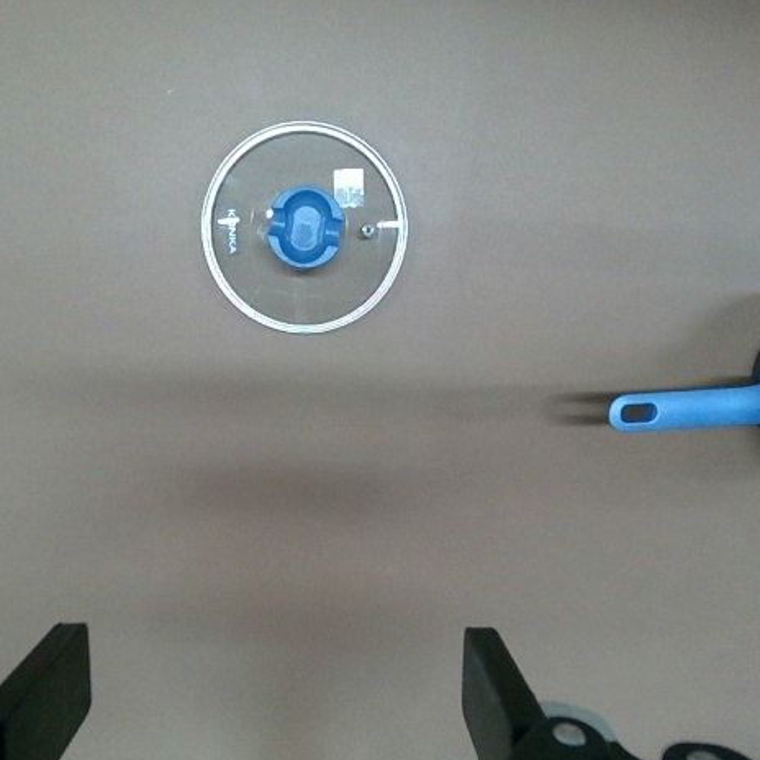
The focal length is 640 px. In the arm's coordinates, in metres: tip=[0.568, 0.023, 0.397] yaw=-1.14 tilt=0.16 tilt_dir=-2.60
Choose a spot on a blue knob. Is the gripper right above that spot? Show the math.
Blue knob: at (305, 231)
Spot straight below the gripper: (299, 357)
Offset right in the image ≈ 0.008 m
Offset up in the image ≈ 0.106 m
Image right, in the arm's axes = (cos(yaw), sin(yaw)) = (cos(-1.14), sin(-1.14)) = (0.418, -0.909)
Image up, in the arm's axes = (-sin(yaw), cos(yaw)) = (0.909, 0.418)
Move = offset right * image right + offset up * image up = 0.008 * (0.418, -0.909) + 0.106 * (0.909, 0.418) = (0.100, 0.037) m
Target = tip + move = (0.568, 0.023) + (0.100, 0.037) = (0.668, 0.060) m
Distance to move = sqrt(0.100^2 + 0.037^2) = 0.107 m
Lined up (within 0.02 m)? 0.107 >= 0.02, so no
